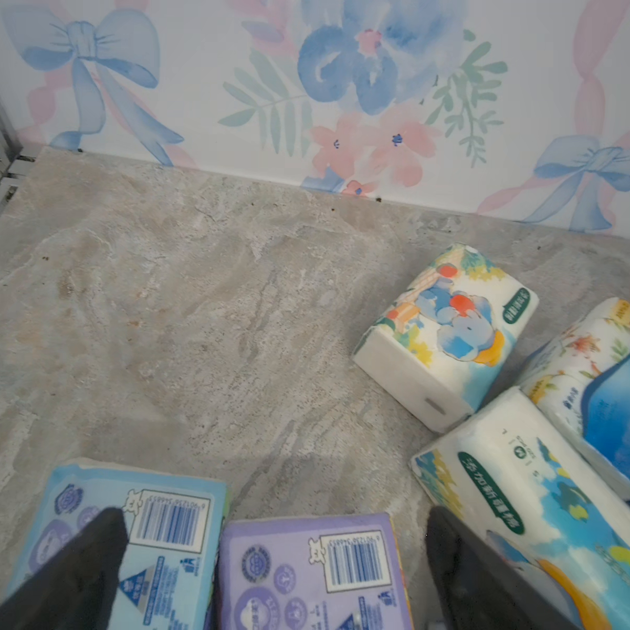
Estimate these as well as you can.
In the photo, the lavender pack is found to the right of the gripper.
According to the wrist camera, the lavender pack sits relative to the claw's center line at 10 centimetres down.
